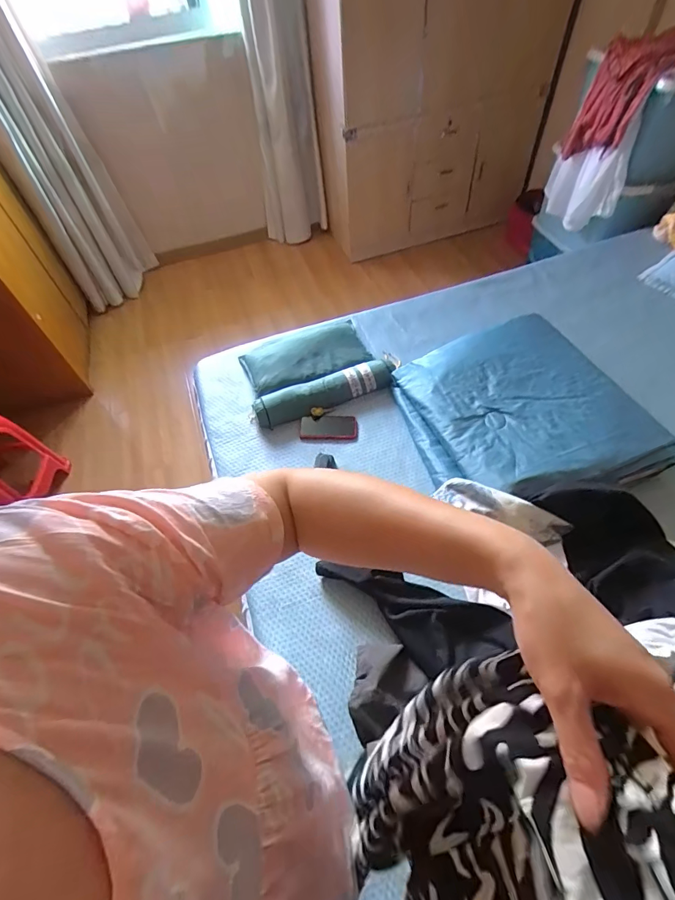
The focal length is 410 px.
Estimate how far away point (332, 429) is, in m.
1.22
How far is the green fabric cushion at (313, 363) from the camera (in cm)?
132.7
